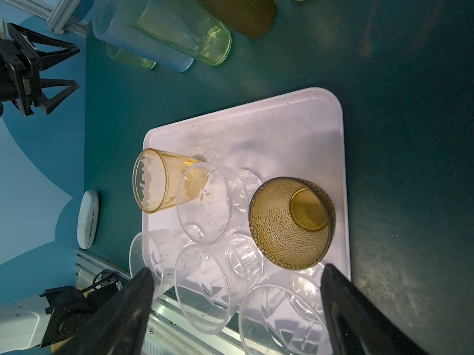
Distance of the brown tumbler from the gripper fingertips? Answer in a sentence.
From the end effector fingertips to the brown tumbler it is 26.0 centimeters.

